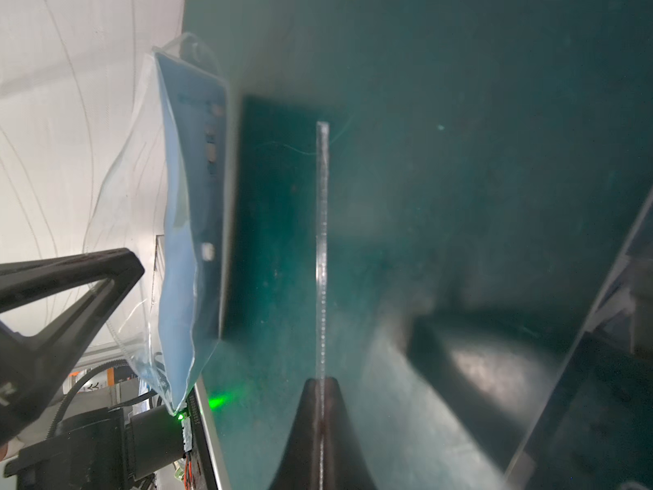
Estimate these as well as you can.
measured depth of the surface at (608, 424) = 6.7 cm
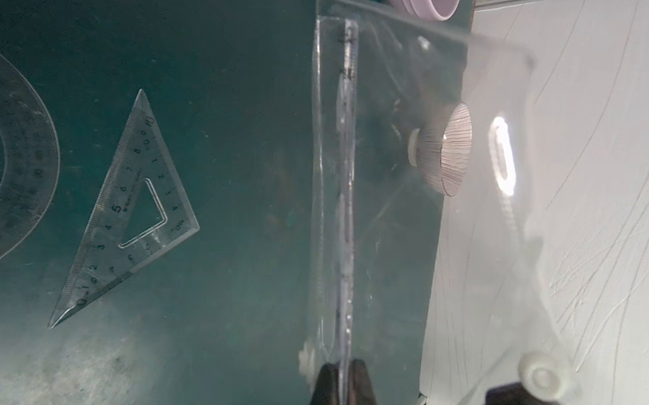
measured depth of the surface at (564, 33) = 52.1 cm
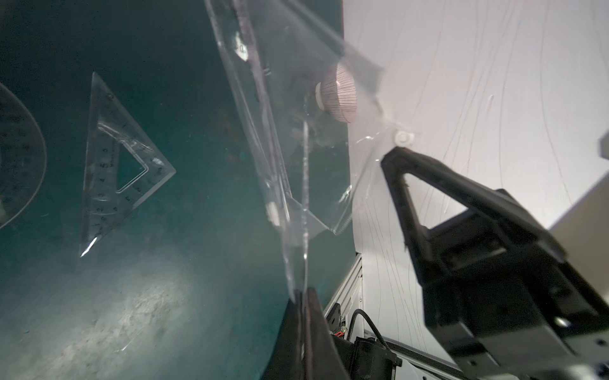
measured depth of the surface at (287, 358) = 6.1 cm
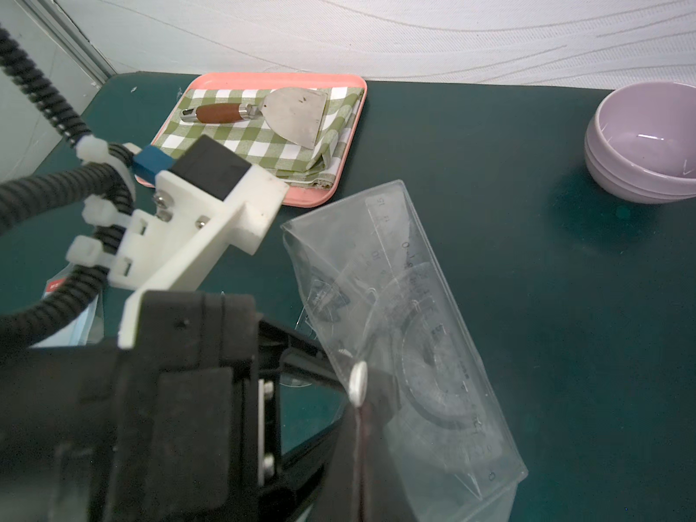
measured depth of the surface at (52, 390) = 6.9 cm
